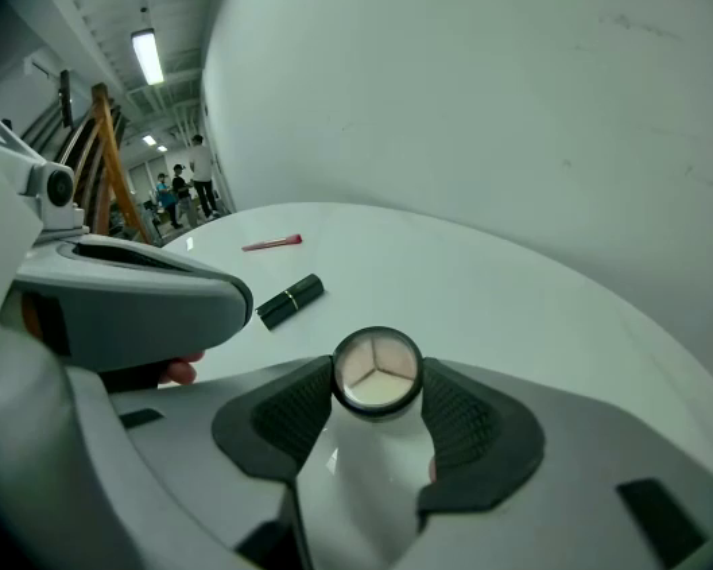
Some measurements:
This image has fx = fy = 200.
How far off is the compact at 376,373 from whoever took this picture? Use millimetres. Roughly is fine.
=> 99 mm
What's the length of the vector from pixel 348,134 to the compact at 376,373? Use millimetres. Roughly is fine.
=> 502 mm
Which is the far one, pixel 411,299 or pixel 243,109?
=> Pixel 243,109
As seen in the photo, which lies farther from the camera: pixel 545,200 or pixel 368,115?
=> Pixel 368,115
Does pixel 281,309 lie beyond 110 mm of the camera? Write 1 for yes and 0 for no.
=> 1
